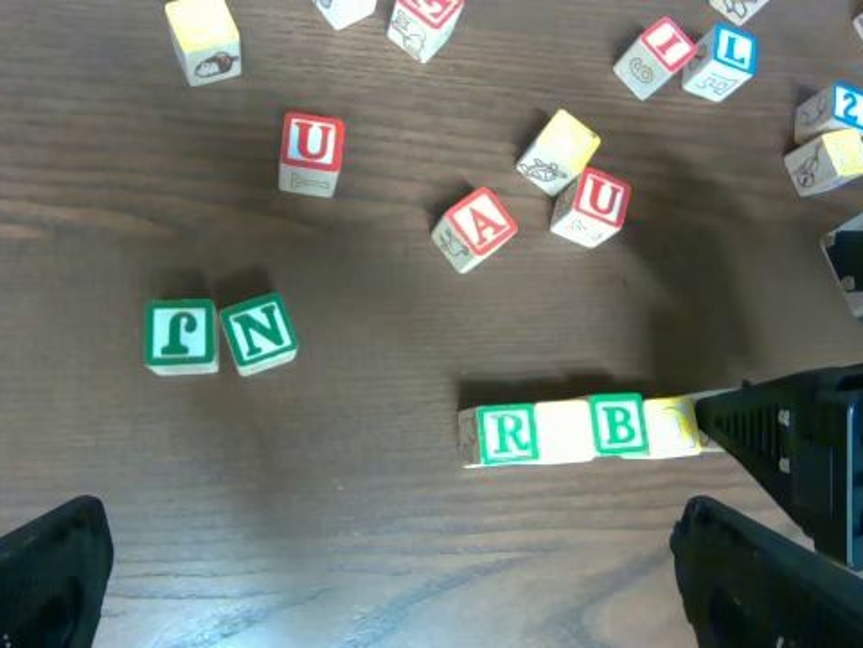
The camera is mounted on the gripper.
- If an object sitting exactly at the photo's centre swapped places with the green cube @ (180, 341), which way would that object move, left or right?
- Left.
- On a round trip from its current spot to the green cube @ (180, 341) and back, does the gripper's outbound leg head left in the camera view?
- Yes.
